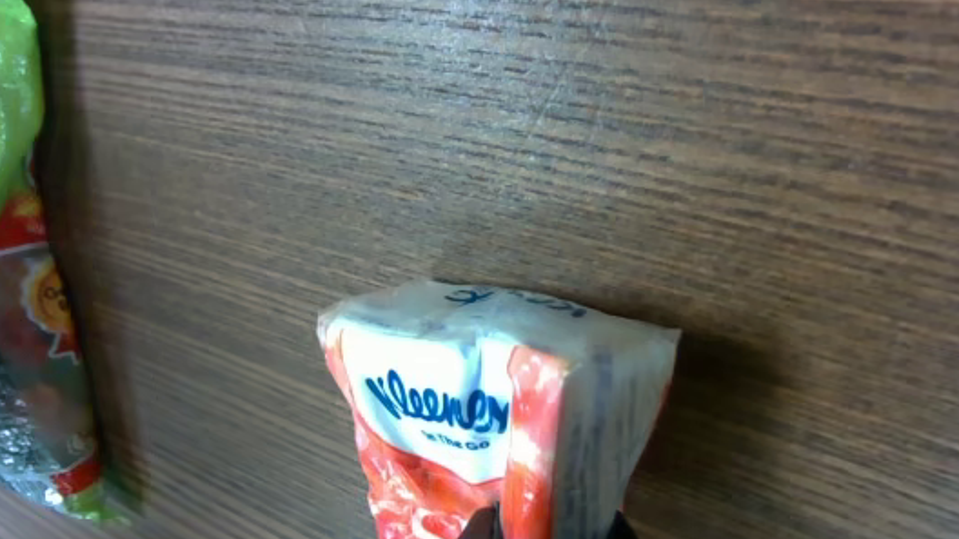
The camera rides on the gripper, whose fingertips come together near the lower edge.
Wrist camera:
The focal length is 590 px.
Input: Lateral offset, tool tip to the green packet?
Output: 149 millimeters to the left.
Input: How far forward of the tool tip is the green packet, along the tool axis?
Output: I'd say 65 millimeters.
